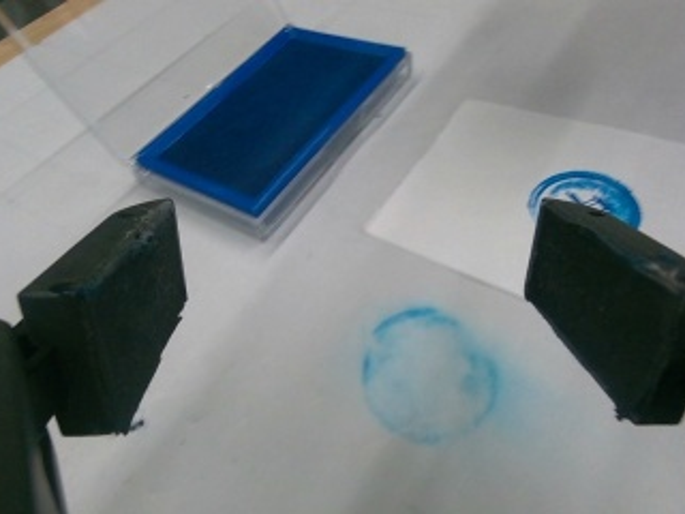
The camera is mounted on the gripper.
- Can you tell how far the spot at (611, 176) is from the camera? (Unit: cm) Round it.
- Roughly 20cm.
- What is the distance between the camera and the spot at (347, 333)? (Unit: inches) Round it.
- Around 7in.
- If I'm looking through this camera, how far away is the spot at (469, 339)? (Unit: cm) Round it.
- 17cm, roughly.
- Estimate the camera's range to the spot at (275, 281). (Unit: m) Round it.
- 0.19m or so.
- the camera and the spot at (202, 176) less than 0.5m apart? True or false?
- True.
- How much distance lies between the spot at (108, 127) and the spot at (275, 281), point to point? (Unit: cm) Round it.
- Straight line: 17cm.
